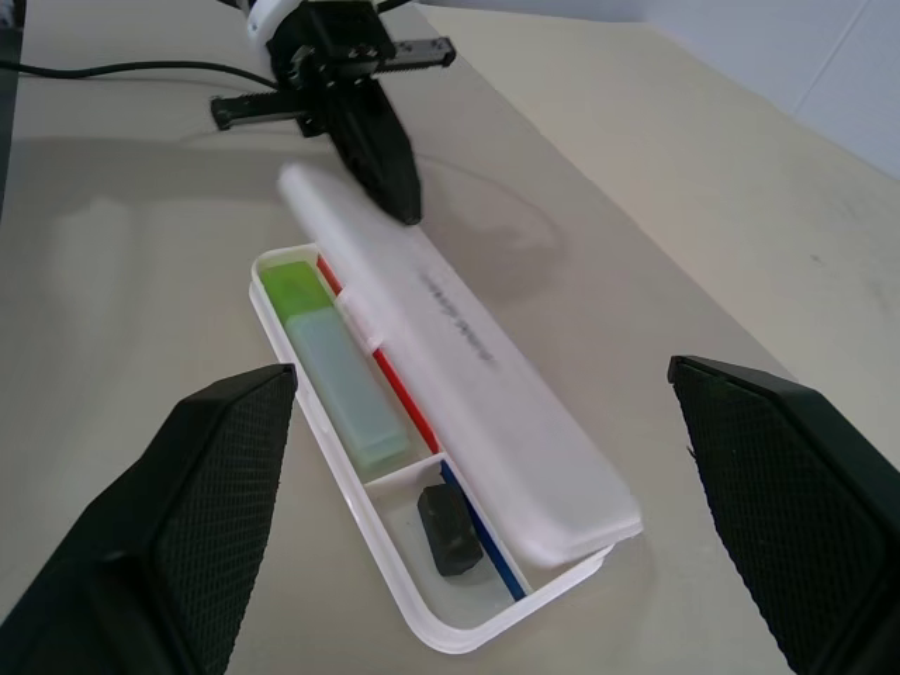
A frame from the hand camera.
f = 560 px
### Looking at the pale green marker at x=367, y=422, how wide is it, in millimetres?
approximately 26 millimeters

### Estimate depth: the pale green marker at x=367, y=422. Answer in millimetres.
approximately 226 millimeters

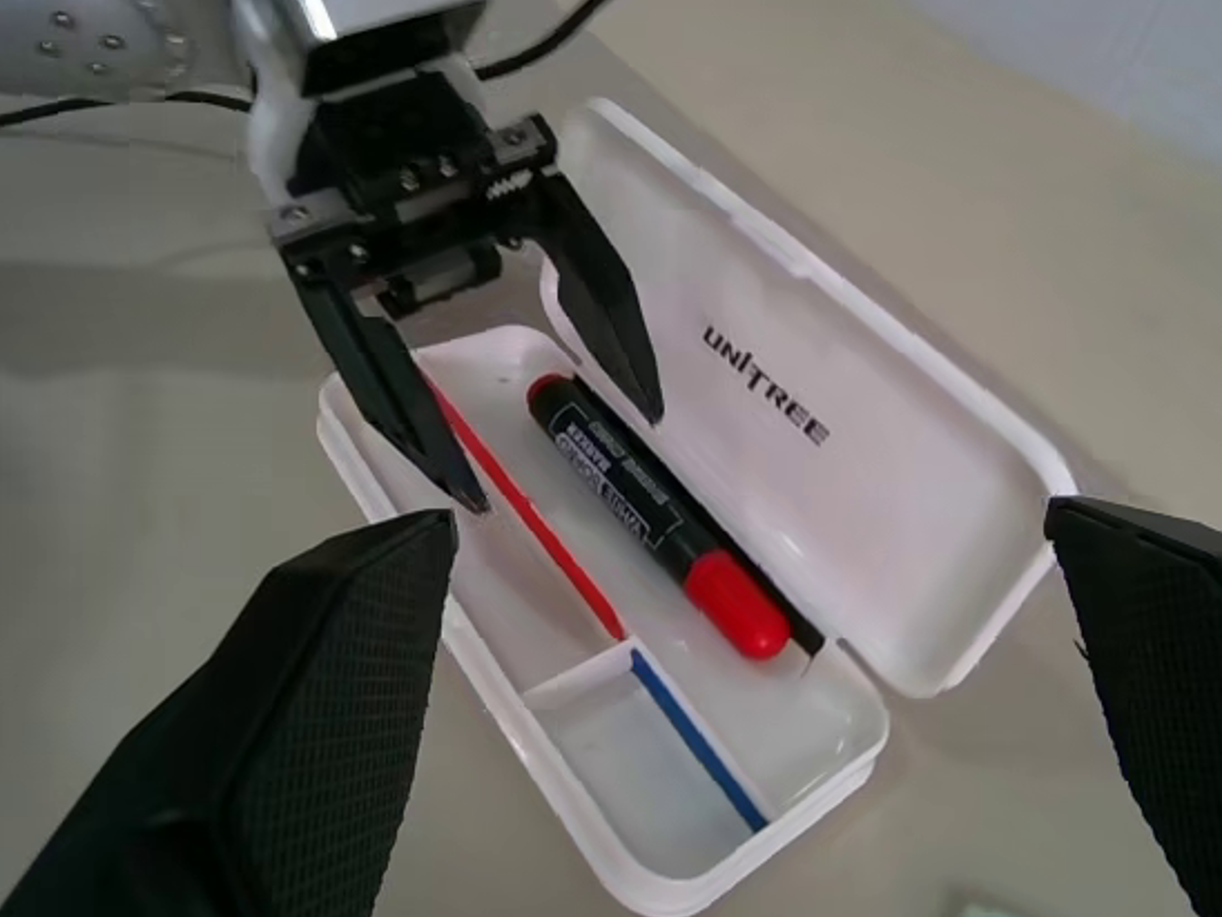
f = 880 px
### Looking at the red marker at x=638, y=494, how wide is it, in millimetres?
approximately 17 millimeters

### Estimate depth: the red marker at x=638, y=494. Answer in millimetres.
approximately 279 millimeters

